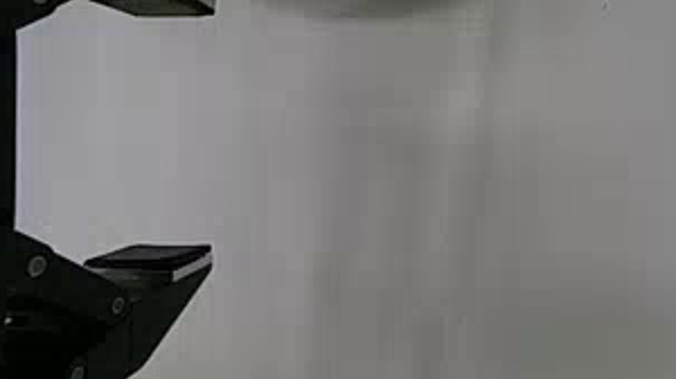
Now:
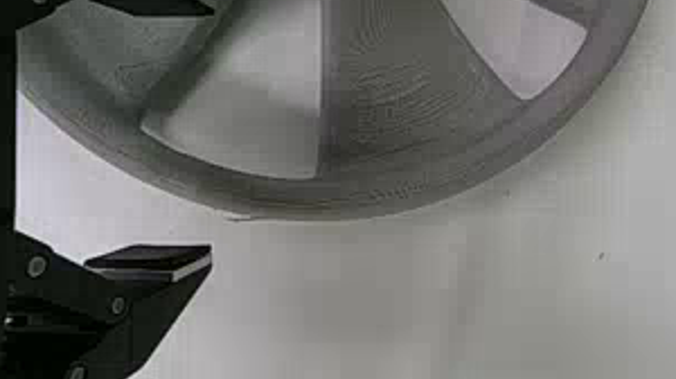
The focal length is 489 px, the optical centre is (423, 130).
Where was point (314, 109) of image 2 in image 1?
out of view
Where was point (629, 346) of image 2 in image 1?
[638, 81]
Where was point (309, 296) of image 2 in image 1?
[359, 71]
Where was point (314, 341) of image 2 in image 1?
[369, 108]
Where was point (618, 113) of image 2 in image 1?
out of view
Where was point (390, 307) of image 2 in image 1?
[430, 72]
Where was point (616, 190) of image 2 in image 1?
out of view
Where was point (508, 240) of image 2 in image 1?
[521, 4]
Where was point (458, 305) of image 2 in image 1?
[487, 63]
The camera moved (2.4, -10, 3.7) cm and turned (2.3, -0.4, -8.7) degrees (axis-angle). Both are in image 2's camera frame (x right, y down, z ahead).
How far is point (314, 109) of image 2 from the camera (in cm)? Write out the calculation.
Match in image 1: out of view, so can't triangulate
Depth by eye ≈ 22.2 cm
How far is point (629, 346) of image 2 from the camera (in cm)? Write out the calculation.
Match in image 1: (638, 81)
Lens distortion: small
Without the rotation = (638, 81) rotated by (-2.3, 0.4, 8.7) degrees = (645, 134)
Parallax in y = 134 − 346 = -212 px
Pixels from centre = 134 − 130 = 4 px
Depth = (focal length × move down − pixels from centre × move ahead) ÷ parallax = (489 × (-10) − 4 × 3.7) ÷ (-212) = (-4890 − 14.8) ÷ (-212) = -4904.8 ÷ (-212) = 23.1 cm
